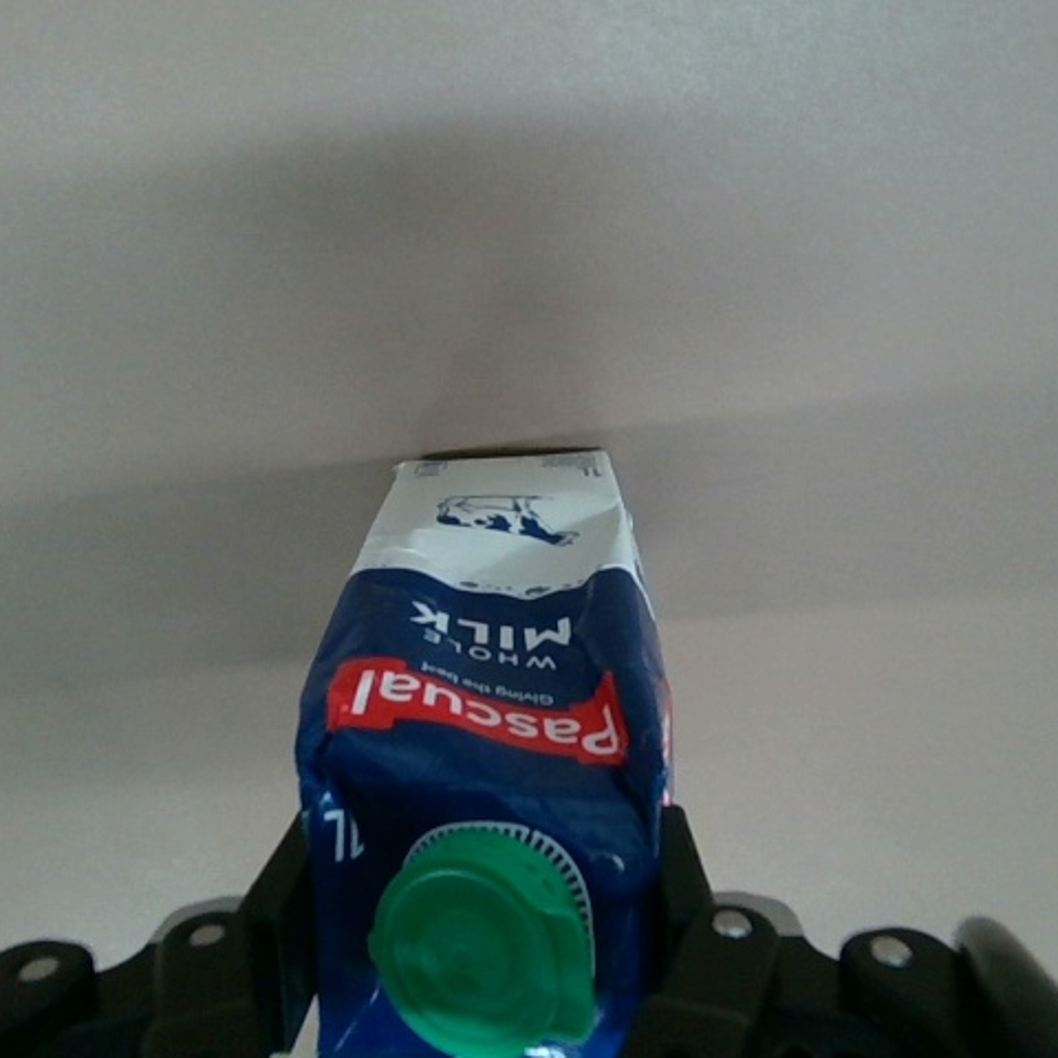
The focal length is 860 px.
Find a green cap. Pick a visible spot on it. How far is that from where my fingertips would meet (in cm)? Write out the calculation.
Where the fingertips would meet: pixel (491, 843), depth ≈ 16.4 cm
Green cap: pixel (481, 935), depth ≈ 12.1 cm
Ahead = object depth - fingertip depth = 12.1 - 16.4 = -4.3 cm
Right of the fingertips ≈ 0.1 cm
Down from the fingertips ≈ -0.2 cm
Total distance = √(ahead² + right² + down²) = √((-4.3)² + 0.1² + (-0.2)²) = 4.3 cm
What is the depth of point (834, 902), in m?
0.401
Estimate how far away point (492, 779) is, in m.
0.131
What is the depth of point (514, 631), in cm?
17.0
